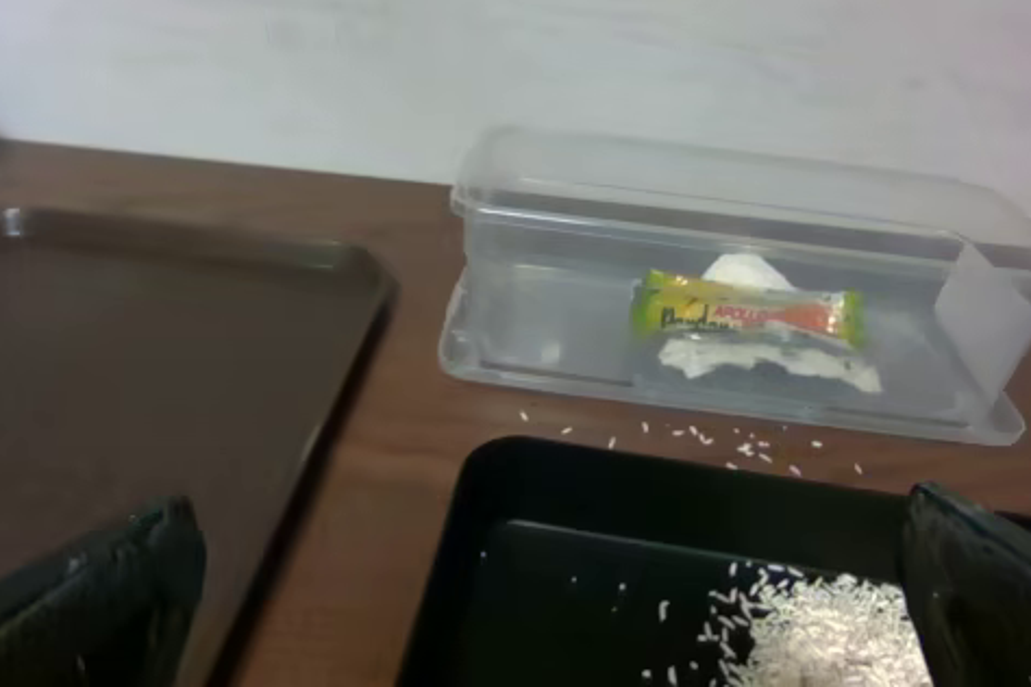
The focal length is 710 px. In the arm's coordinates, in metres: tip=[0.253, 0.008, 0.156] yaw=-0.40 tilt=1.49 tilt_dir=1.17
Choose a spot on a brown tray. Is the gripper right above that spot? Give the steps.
Brown tray: at (98, 359)
Where the gripper would land: below the picture
Gap right in the picture ≈ -0.225 m
Gap up in the picture ≈ 0.240 m
Picture right, in the arm's axes = (cos(yaw), sin(yaw)) = (cos(-0.40), sin(-0.40)) = (0.921, -0.389)
Picture up, in the arm's axes = (-sin(yaw), cos(yaw)) = (0.389, 0.921)
Move = gap right × picture right + gap up × picture up = -0.225 × (0.921, -0.389) + 0.240 × (0.389, 0.921) = (-0.114, 0.309) m
New position = tip + move = (0.253, 0.008) + (-0.114, 0.309) = (0.139, 0.317) m
Distance to move = √((-0.114)² + 0.309²) = 0.329 m
Lined up (within 0.02 m)? 0.329 ≥ 0.02, so no
